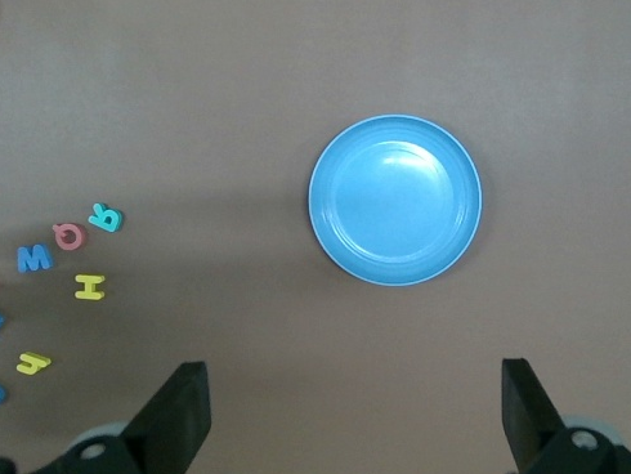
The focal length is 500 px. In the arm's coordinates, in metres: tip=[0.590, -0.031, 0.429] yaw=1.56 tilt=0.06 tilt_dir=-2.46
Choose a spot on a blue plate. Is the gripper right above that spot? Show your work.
Blue plate: at (395, 186)
Where the gripper would land: (389, 209)
Error right in the image ~ 0.008 m
Error up in the image ~ 0.028 m
Image right, in the arm's axes = (cos(yaw), sin(yaw)) = (cos(1.56), sin(1.56)) = (0.011, 1.000)
Image up, in the arm's axes = (-sin(yaw), cos(yaw)) = (-1.000, 0.011)
Move = error right * image right + error up * image up = 0.008 * (0.011, 1.000) + 0.028 * (-1.000, 0.011) = (-0.028, 0.008) m
Goal = tip + move = (0.590, -0.031) + (-0.028, 0.008) = (0.562, -0.023) m
Distance to move = sqrt((-0.028)**2 + 0.008**2) = 0.029 m
Lined up (within 0.02 m)? 0.029 >= 0.02, so no
